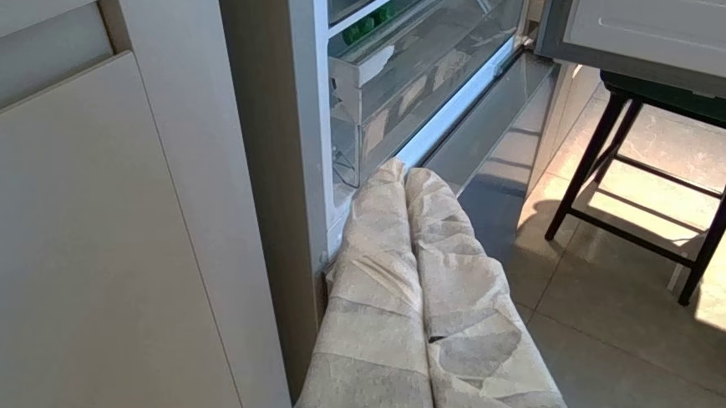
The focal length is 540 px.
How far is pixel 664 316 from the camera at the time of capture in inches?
55.96

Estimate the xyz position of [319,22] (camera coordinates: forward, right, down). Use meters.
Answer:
(0.384, -0.031, -0.126)

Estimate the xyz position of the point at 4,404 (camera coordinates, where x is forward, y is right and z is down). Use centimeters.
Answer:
(29.5, -19.8, 11.1)

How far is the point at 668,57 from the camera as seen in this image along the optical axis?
0.743m

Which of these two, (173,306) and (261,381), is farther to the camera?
(261,381)

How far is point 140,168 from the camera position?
316mm

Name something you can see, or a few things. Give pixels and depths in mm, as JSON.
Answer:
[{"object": "tiled floor", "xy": [642, 324], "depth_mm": 1404}]

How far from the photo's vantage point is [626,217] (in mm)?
1689

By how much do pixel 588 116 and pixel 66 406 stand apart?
6.776 ft

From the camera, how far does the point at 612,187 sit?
5.858ft

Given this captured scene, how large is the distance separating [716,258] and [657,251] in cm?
26.5

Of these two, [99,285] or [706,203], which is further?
[706,203]

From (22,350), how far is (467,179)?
0.474 metres

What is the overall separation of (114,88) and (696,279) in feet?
4.922

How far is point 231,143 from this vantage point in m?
0.378

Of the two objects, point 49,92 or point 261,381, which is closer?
point 49,92

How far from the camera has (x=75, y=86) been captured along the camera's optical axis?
0.866ft

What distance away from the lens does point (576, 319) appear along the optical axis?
1.414 meters
